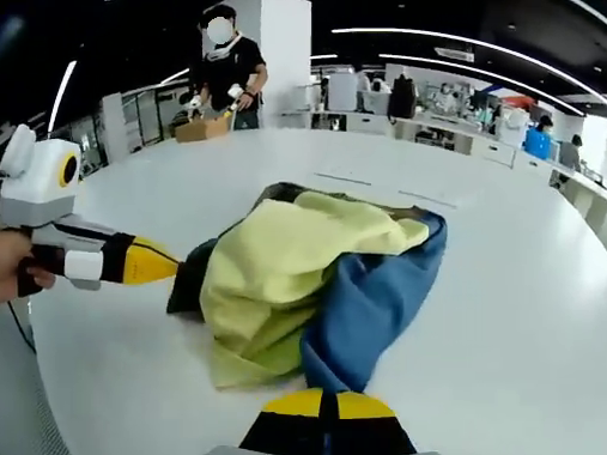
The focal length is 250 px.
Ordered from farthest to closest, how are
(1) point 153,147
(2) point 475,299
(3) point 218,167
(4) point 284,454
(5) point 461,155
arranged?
1. (1) point 153,147
2. (5) point 461,155
3. (3) point 218,167
4. (2) point 475,299
5. (4) point 284,454

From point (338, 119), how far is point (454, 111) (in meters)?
3.599

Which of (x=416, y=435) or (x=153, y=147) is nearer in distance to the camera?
(x=416, y=435)

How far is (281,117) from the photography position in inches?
110.75

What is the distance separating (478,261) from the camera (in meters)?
0.254

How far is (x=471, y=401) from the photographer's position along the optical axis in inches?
4.36

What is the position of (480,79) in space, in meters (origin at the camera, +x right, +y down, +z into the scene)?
(3.676, -3.490, 3.842)

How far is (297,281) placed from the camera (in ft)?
0.566

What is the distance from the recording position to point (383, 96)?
2077mm

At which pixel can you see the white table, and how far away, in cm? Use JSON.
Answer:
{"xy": [529, 319], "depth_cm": 16.4}

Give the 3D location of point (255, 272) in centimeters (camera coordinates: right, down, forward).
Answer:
(-3.1, 2.8, 15.7)

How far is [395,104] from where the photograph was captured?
2.031 metres

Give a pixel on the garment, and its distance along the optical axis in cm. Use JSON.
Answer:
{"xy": [272, 271], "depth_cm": 15.8}

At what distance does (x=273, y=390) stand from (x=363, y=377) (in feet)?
0.198

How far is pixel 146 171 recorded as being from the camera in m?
0.748

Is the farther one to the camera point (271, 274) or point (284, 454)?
point (271, 274)

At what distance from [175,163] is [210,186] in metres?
0.382

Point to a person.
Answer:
(224, 61)

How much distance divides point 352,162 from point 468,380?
1.779ft

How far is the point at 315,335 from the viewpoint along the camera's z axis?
15.2 centimetres
